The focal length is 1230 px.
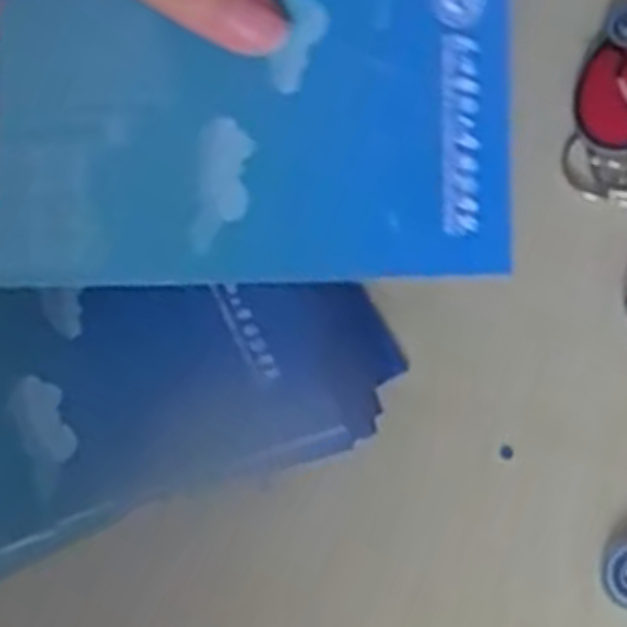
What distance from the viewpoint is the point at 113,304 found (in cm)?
34.4

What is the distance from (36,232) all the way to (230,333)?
61 mm

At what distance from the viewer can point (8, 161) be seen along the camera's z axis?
0.322 meters

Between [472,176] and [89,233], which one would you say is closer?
[472,176]

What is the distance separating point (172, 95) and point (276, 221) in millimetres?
42

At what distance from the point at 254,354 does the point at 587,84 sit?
0.145 meters

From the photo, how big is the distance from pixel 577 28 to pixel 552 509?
0.162 metres

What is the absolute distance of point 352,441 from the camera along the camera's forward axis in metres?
0.340

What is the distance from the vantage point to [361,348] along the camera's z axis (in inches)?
14.30

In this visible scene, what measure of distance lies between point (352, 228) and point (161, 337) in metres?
0.080

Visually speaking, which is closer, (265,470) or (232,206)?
(232,206)

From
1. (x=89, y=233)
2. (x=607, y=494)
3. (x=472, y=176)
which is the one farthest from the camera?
(x=607, y=494)

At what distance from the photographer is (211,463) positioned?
0.336m

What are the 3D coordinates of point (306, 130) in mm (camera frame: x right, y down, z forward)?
(-2, -44, 294)

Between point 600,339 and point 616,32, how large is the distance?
0.348 feet

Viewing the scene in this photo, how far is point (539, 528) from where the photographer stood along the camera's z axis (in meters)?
0.350

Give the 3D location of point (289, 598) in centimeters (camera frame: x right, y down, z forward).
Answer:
(-0.6, 7.7, 33.4)

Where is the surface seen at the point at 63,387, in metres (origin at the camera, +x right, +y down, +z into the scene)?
(-0.067, 0.020, 0.338)

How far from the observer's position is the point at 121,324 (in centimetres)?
34.4

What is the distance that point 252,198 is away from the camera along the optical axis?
0.977 feet

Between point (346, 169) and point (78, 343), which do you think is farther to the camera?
point (78, 343)

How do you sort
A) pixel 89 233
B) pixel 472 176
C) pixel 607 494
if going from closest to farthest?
pixel 472 176 < pixel 89 233 < pixel 607 494

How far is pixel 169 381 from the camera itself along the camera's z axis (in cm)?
34.1
